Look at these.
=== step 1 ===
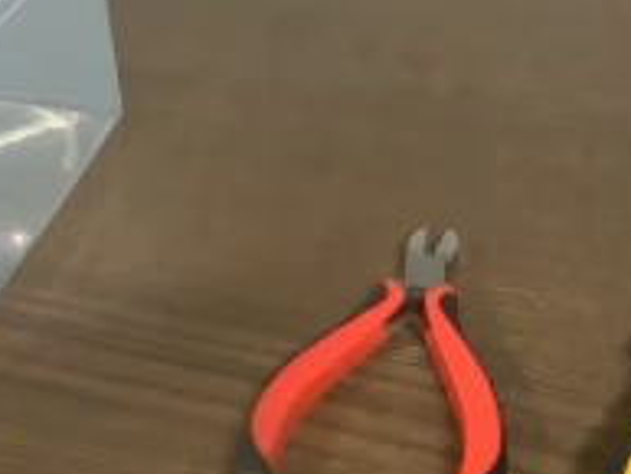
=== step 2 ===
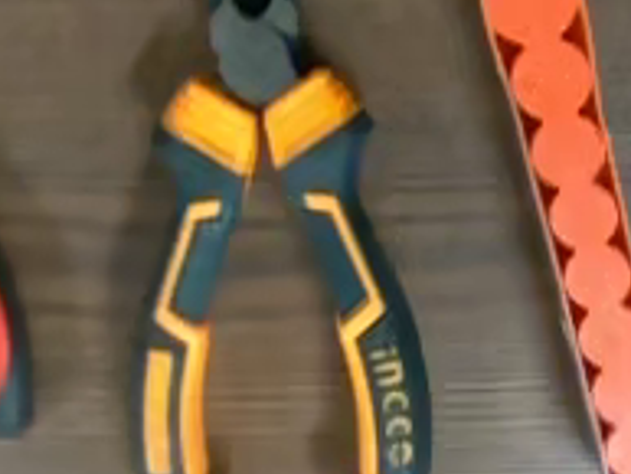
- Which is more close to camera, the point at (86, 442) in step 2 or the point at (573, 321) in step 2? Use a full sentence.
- Weighing the point at (86, 442) in step 2 against the point at (573, 321) in step 2 for camera distance, the nearer is the point at (573, 321) in step 2.
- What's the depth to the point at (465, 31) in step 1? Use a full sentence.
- The z-distance from the camera to the point at (465, 31) in step 1 is 44.5 centimeters.
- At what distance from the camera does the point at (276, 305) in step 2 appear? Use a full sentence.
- The point at (276, 305) in step 2 is at a depth of 23.5 centimeters.
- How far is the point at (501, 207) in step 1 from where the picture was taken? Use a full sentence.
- As far as I can tell, the point at (501, 207) in step 1 is 36.0 centimeters from the camera.
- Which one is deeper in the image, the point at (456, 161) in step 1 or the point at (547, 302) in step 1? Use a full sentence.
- For the point at (547, 302) in step 1 versus the point at (456, 161) in step 1, the deeper object is the point at (456, 161) in step 1.
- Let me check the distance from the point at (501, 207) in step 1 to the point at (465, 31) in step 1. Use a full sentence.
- Going straight from the point at (501, 207) in step 1 to the point at (465, 31) in step 1 covers 11.5 centimeters.
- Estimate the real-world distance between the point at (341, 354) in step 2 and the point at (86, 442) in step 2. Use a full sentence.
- The point at (341, 354) in step 2 and the point at (86, 442) in step 2 are 6.3 centimeters apart.
